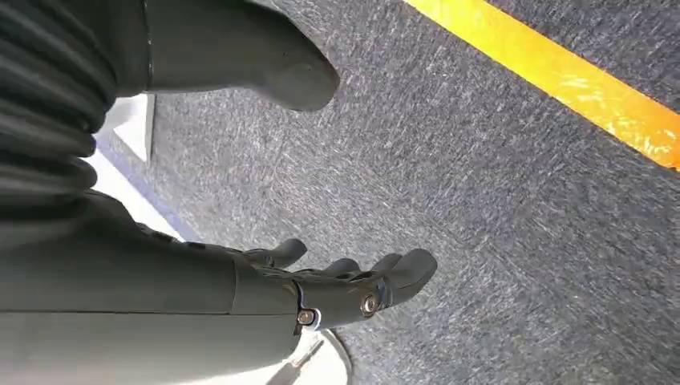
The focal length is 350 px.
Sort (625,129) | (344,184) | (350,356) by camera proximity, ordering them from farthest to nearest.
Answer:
(350,356) → (344,184) → (625,129)

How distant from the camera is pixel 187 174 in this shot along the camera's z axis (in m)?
1.183

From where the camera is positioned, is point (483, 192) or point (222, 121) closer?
point (483, 192)

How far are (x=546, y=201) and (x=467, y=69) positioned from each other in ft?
0.840

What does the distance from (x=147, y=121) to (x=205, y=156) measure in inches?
10.74

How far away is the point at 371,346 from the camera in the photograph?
1022 millimetres

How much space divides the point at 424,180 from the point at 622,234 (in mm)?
325

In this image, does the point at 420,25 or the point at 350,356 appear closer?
the point at 420,25

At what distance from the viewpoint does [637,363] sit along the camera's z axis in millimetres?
608

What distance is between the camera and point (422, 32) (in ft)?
1.880

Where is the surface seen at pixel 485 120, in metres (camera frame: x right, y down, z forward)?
(0.242, -0.124, 0.576)

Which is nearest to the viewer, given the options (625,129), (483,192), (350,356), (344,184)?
(625,129)

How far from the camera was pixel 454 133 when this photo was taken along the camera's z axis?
615mm

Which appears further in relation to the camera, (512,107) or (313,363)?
(313,363)

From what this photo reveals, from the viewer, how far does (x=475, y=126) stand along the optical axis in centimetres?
58.8

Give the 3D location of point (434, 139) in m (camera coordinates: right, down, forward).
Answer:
(0.173, -0.102, 0.641)

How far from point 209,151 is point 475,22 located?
2.652ft

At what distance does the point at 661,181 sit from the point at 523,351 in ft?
1.437

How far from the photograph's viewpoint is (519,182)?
58.7 centimetres

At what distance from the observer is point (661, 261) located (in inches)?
20.53

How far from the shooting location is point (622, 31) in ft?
1.452

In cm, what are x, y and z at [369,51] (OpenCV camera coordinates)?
(5.3, -26.4, 63.7)

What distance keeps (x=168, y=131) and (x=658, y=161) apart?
1205 mm
